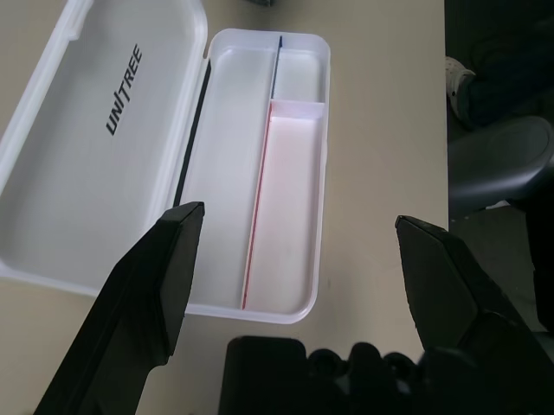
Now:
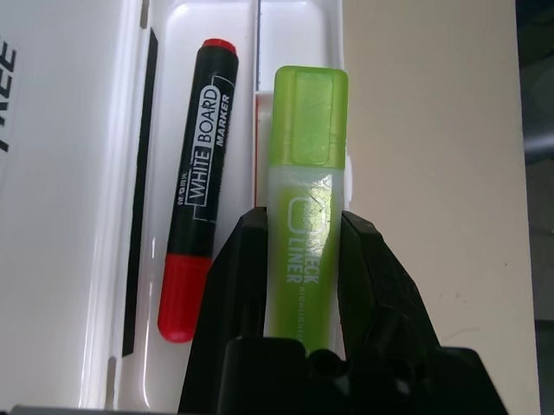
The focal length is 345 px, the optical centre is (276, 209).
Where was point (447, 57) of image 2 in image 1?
[397, 95]
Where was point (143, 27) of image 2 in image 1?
[204, 57]
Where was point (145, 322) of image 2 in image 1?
hidden
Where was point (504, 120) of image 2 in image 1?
[431, 134]
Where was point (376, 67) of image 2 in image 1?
[351, 96]
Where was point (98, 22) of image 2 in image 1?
[180, 50]
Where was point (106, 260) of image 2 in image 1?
[162, 186]
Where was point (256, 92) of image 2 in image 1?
[271, 99]
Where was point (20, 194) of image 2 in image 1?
[129, 126]
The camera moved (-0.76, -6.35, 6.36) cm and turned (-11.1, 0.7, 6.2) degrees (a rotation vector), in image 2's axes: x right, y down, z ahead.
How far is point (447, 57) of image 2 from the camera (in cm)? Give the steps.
In image 1: (397, 95)
Lens distortion: small
Without the rotation = (397, 95) rotated by (11.1, -0.7, -6.2) degrees = (385, 2)
Shift in x = 385 - 447 = -62 px
Pixels from centre = 385 - 276 = 109 px
Depth = (focal length × move right - pixels from centre × move ahead) / shift = (345 × (-0.76) - 109 × 6.36) / (-62) = (-262.2 - 693.24) / (-62) = -955.44 / (-62) = 15.4 cm
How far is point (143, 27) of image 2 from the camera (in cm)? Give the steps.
In image 1: (204, 57)
Lens distortion: small
Without the rotation = (204, 57) rotated by (11.1, -0.7, -6.2) degrees = (169, -22)
Shift in y = -22 - 27 = -49 px
Pixels from centre = -22 - 209 = -231 px
Depth = (focal length × move down - pixels from centre × move ahead) / shift = (345 × (-6.35) - (-231) × 6.36) / (-49) = (-2190.75 - (-1469.16)) / (-49) = -721.59 / (-49) = 14.7 cm
